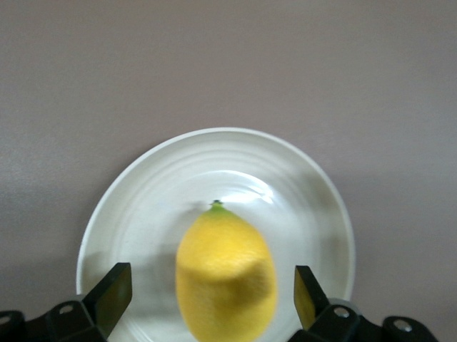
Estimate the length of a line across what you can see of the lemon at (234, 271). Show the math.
Real size ≈ 6.0 cm
Edge pixels: (176, 271), (275, 271)
Size in pixels = 275 - 176 = 99 px
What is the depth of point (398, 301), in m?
0.264
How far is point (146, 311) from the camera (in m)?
0.192
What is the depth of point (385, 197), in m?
0.264
